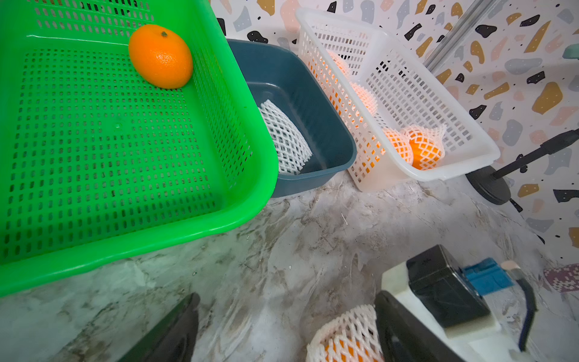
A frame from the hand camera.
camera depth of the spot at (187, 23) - 28 cm
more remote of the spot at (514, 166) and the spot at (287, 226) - The spot at (514, 166)
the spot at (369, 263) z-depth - 27 cm
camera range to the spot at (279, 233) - 25 cm
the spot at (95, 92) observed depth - 25 cm
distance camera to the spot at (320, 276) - 24 cm
